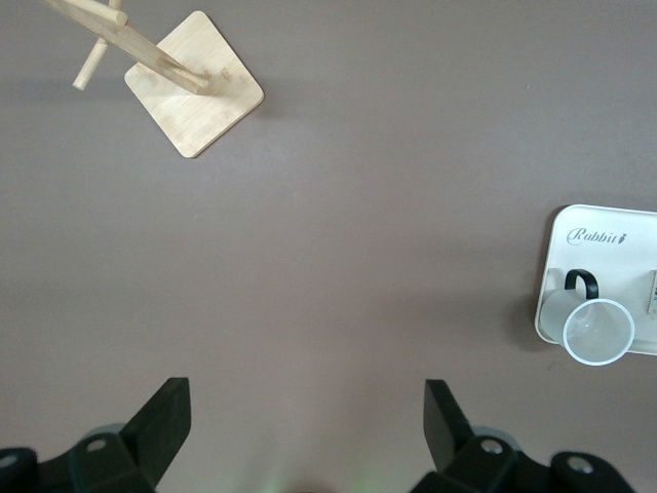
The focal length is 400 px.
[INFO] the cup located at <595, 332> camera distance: 23.7in
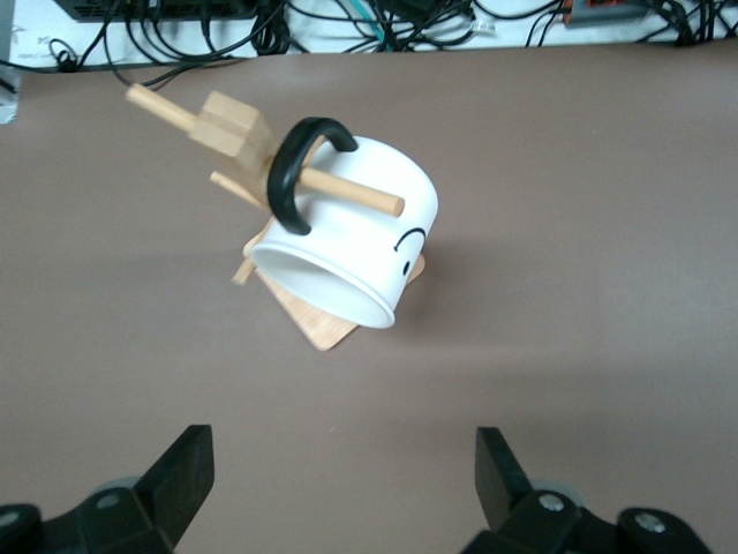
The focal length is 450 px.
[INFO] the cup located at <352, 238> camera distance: 9.5in
